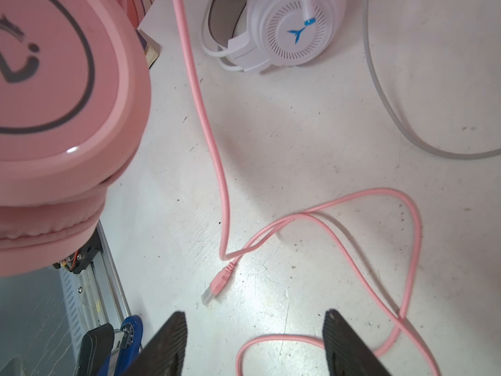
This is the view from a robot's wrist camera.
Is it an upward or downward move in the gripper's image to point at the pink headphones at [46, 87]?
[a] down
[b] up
b
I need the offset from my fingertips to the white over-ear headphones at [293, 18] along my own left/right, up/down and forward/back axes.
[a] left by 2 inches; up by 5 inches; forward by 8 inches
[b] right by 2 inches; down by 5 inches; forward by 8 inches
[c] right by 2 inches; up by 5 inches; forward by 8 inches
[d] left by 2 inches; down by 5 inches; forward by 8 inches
c
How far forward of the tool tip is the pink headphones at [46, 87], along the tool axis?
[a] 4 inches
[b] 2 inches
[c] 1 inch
c
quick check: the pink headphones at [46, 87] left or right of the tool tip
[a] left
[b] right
a
